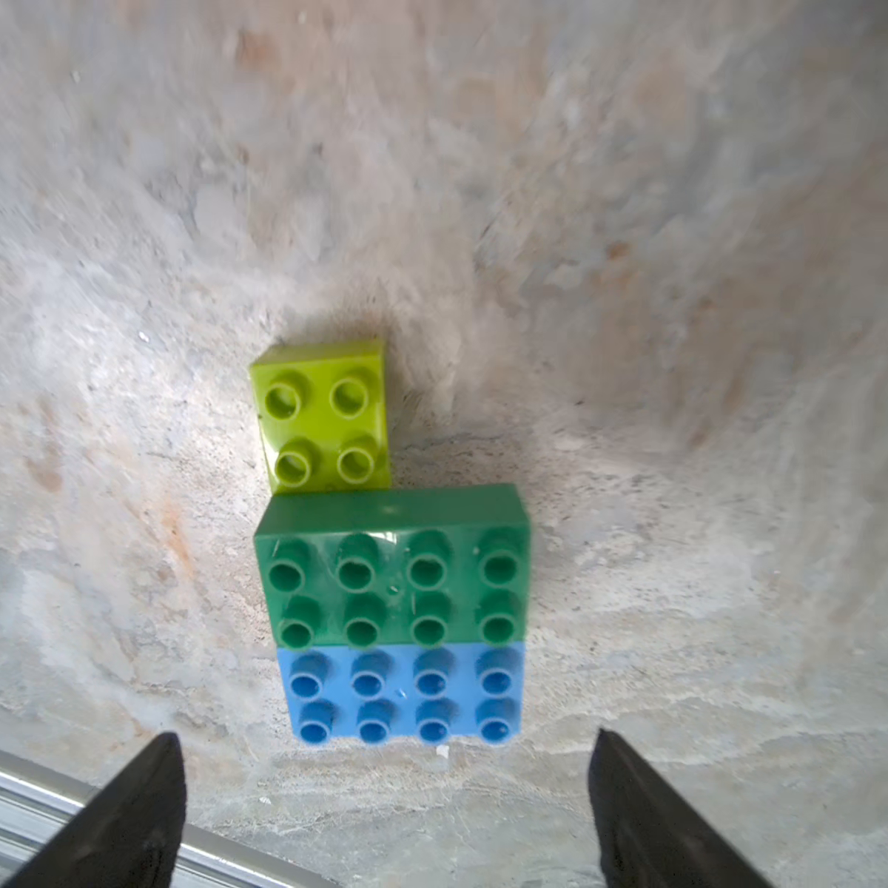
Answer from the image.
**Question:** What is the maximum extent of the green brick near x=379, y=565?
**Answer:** 62 mm

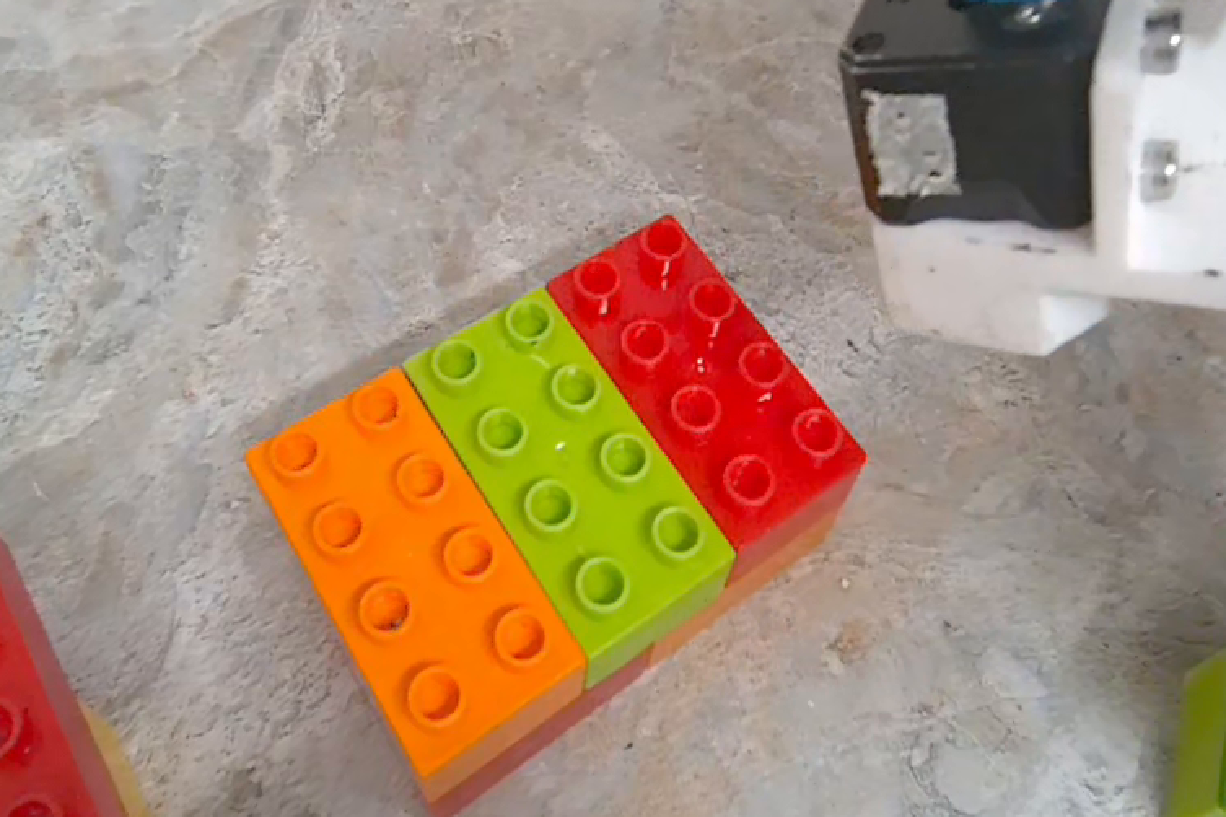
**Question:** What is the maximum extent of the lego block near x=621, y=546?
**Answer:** 64 mm

